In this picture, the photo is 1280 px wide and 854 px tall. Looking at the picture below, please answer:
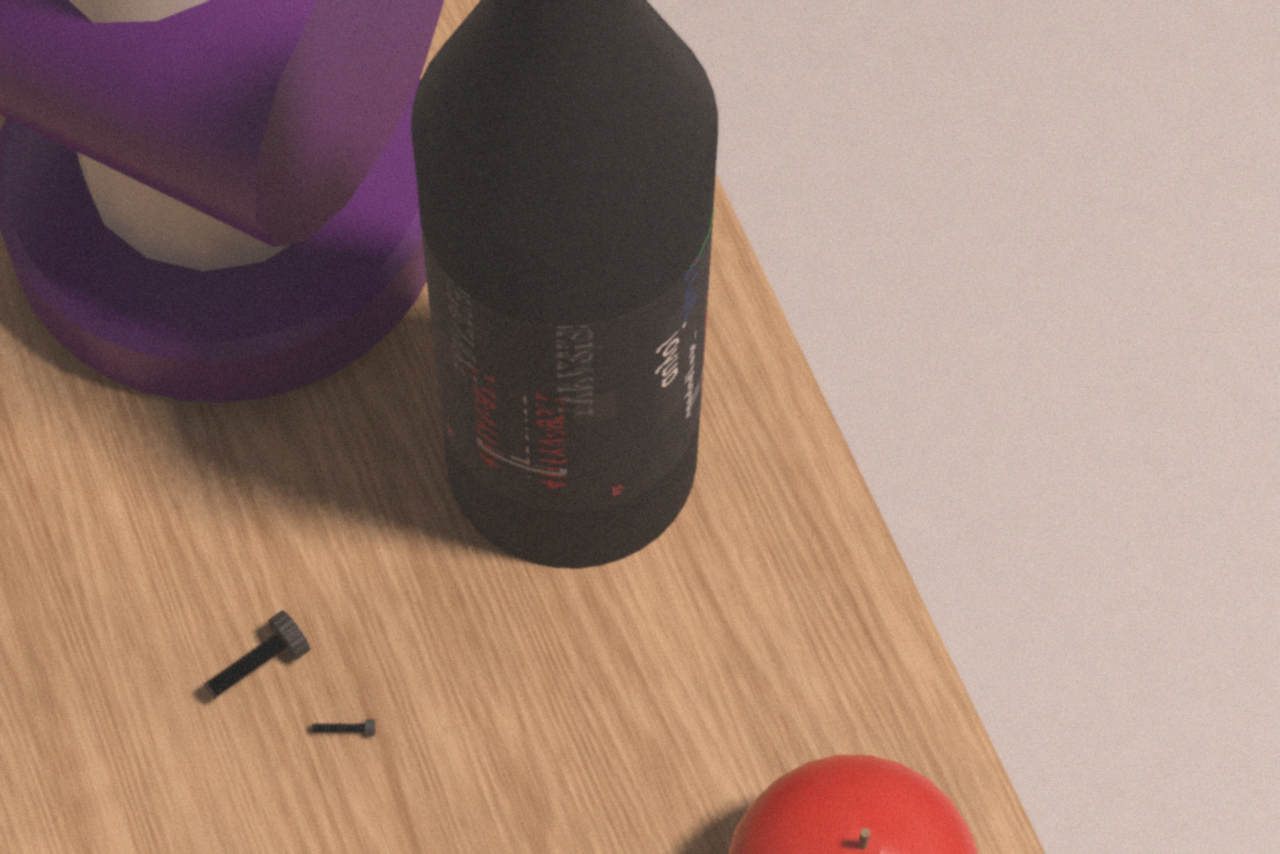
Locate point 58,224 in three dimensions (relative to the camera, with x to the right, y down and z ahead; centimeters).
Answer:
(-17.4, -6.1, 89.9)

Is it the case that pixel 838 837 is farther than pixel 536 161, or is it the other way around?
pixel 838 837

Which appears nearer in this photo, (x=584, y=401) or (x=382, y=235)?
(x=584, y=401)

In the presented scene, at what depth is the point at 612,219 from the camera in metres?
0.718

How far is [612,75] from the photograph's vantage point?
0.694 metres

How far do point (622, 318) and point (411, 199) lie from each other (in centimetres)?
16.6

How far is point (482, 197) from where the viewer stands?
71.8 cm

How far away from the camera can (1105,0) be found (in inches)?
79.17

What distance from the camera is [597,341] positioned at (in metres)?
0.764

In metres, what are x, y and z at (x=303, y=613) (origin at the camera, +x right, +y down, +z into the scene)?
(-0.099, 0.055, 0.881)

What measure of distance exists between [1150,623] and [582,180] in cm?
115.8

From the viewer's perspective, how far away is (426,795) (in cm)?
85.7

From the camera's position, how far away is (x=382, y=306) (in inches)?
35.53

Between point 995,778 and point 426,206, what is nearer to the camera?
point 426,206

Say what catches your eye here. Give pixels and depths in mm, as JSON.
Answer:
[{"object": "bolt", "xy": [346, 727], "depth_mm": 862}]

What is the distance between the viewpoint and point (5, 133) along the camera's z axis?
36.03 inches

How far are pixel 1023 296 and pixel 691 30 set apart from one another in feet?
0.954
